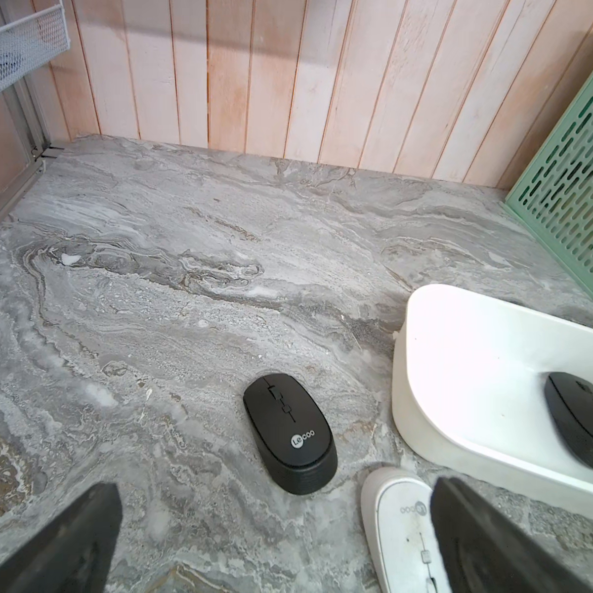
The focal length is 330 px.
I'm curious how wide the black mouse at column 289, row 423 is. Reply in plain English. To fit around the black mouse at column 289, row 423, the fingers should spread 2.2 in.
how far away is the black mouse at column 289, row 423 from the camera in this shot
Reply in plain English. The camera's distance to the black mouse at column 289, row 423 comes out to 10.2 in.
